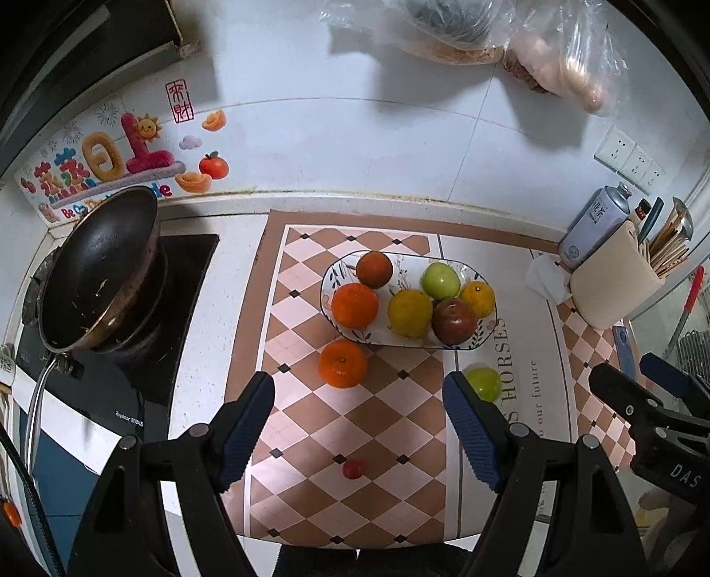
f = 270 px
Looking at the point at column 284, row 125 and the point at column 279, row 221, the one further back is the point at column 279, row 221.
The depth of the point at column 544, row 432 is 324 millimeters.
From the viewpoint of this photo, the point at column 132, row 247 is 355 millimeters away.
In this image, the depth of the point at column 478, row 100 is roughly 290 millimeters.
